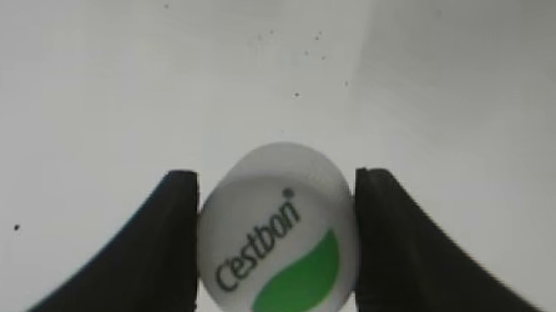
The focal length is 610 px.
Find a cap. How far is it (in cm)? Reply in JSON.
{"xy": [278, 236], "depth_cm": 10.5}
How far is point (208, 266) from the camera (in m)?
0.108
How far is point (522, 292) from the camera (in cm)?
17.2
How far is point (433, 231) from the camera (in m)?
0.093
